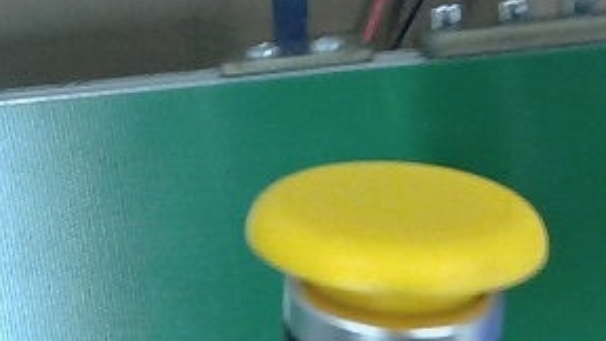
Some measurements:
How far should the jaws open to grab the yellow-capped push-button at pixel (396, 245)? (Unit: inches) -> Around 1.7 in.
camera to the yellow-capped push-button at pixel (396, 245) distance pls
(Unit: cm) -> Around 13.4 cm.
